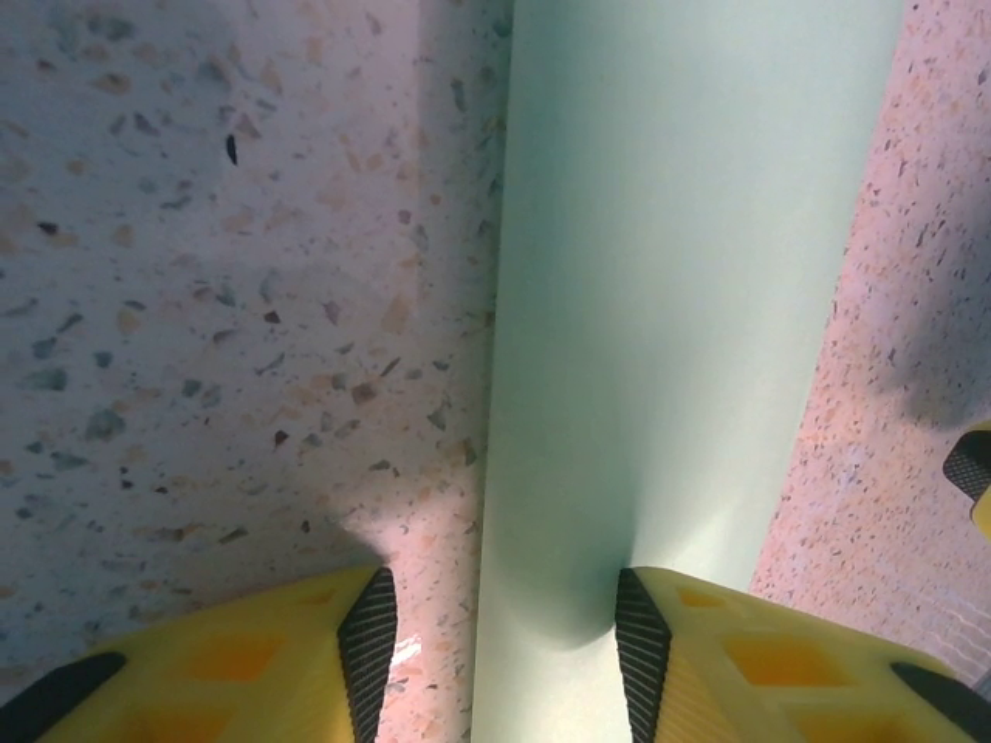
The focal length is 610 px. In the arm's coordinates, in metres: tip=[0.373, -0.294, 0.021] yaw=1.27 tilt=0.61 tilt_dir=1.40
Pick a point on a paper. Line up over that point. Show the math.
Paper: pixel (680, 277)
Where the gripper would land: (479, 566)
Gap right in the picture ≈ 0.032 m
Gap up in the picture ≈ 0.045 m
Picture right, in the arm's axes = (cos(yaw), sin(yaw)) = (cos(1.27), sin(1.27)) = (0.296, 0.955)
Picture up, in the arm's axes = (-sin(yaw), cos(yaw)) = (-0.955, 0.296)
Move = gap right · picture right + gap up · picture up = 0.032 · (0.296, 0.955) + 0.045 · (-0.955, 0.296) = (-0.034, 0.044) m
Goal = tip + move = (0.373, -0.294) + (-0.034, 0.044) = (0.339, -0.250) m
Distance to move = √((-0.034)² + 0.044²) = 0.056 m
Lined up to begin with (within 0.02 m)? 0.056 ≥ 0.02, so no
